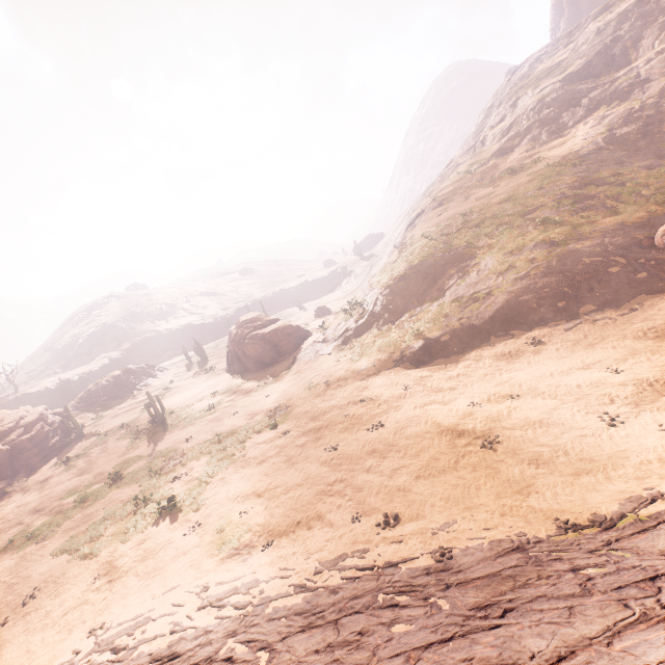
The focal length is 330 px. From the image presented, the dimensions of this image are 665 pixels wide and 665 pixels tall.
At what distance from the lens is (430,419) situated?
13.9 m

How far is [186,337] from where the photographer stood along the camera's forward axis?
2815 inches

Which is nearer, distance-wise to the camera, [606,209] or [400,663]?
[400,663]

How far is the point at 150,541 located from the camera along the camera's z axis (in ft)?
43.0

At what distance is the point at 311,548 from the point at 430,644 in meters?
6.15

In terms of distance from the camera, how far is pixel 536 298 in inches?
695

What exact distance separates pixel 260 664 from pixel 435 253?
24.2 metres

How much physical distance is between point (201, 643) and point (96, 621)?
6358 millimetres

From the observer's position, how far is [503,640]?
12.6 ft

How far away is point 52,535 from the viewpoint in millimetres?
16469

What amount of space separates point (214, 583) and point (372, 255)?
61888 mm

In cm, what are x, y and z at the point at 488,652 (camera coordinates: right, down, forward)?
(172, 352, 366)

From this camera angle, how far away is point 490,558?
6672 millimetres

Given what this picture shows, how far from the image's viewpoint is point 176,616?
8.22m

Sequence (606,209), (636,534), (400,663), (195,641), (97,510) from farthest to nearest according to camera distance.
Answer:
1. (606,209)
2. (97,510)
3. (195,641)
4. (636,534)
5. (400,663)

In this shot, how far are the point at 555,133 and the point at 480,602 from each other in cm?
4362

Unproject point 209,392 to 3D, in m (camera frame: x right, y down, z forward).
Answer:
(-11.54, 5.60, 31.16)

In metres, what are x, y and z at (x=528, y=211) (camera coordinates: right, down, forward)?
(14.06, -8.69, 23.88)

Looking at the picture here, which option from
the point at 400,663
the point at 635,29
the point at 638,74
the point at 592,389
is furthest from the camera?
the point at 635,29

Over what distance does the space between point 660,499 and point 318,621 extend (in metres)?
7.33

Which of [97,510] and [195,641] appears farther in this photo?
[97,510]

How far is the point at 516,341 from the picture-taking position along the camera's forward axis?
17.0m

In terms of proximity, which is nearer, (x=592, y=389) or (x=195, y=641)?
(x=195, y=641)
